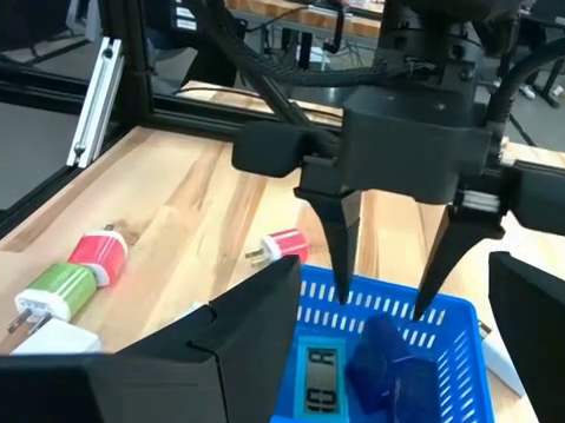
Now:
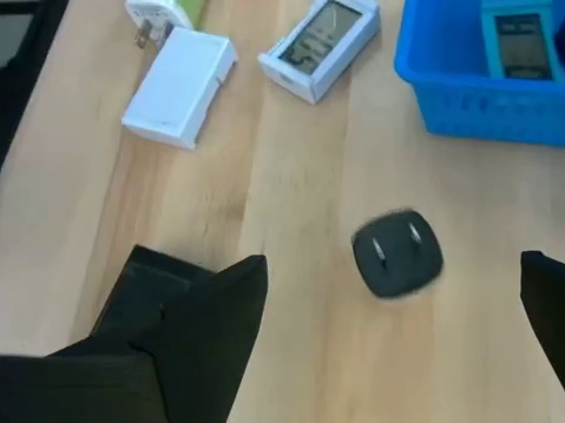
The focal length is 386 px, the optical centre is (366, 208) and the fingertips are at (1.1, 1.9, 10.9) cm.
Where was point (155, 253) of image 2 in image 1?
out of view
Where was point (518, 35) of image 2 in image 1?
[321, 364]
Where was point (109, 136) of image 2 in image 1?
out of view
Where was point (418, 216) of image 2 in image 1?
out of view
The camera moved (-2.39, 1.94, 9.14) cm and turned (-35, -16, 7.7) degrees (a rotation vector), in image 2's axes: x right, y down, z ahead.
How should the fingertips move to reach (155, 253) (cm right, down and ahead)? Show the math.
Match in image 1: out of view, so can't triangulate
Depth ≈ 16.6 cm
Right of the camera = (x - centre x) · depth / focal length = (155 - 366) · 16.6 / 386 = -9.1 cm
Down from the camera = (y - centre y) · depth / focal length = (253 - 208) · 16.6 / 386 = 1.9 cm
From the fingertips = (right, down, depth) - fingertips = (-9.1, 1.9, 16.6) - (1.1, 1.9, 10.9) = (-10.2, 0.0, 5.7) cm
Between the fingers? no
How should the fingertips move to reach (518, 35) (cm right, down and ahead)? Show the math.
Match in image 1: (321, 364)
Lens distortion: small
Without the rotation = (321, 364) rotated by (35, 16, -7.7) degrees = (437, 115)
Parallax in x = 437 - 518 = -81 px
Pixels from centre = 437 - 366 = 71 px
Depth = (focal length · move right - pixels from centre · move ahead) / parallax = (386 · (-2.39) - 71 · 9.14) / (-81) = (-922.54 - 648.94) / (-81) = -1571.48 / (-81) = 19.4 cm
Right of the camera = (x - centre x) · depth / focal length = (518 - 366) · 19.4 / 386 = 7.6 cm
Down from the camera = (y - centre y) · depth / focal length = (35 - 208) · 19.4 / 386 = -8.7 cm
From the fingertips = (right, down, depth) - fingertips = (7.6, -8.7, 19.4) - (1.1, 1.9, 10.9) = (6.5, -10.6, 8.5) cm
Between the fingers? no
